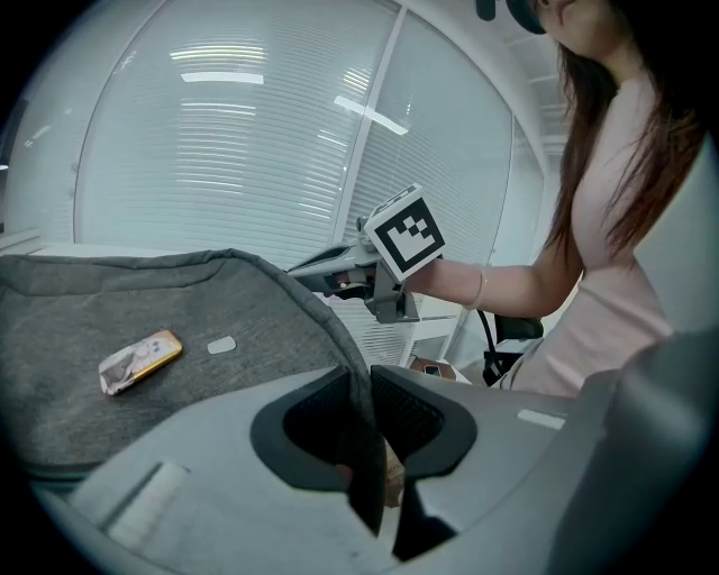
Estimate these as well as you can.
Question: whats closer to the camera the surface at <378, 376> or the surface at <258, 344>
Answer: surface at <378, 376>

Question: Tell me: the surface at <374, 234> or the surface at <371, 197>, which is nearer the camera?
Answer: surface at <374, 234>

Question: Guess how far the surface at <430, 326> is from the lens. (Unit: centimeters) Just the number.
Answer: 93

Question: i need the depth for the surface at <324, 139>
(Unit: centimeters) Just the number.
Answer: 46

Question: Is the surface at <428, 225> out past 10 cm from the camera? Reply YES or NO.
Answer: YES

Question: How much distance lies between the surface at <430, 326> and the surface at <258, 344>, point to point (centimeters)? Just the number.
Answer: 97

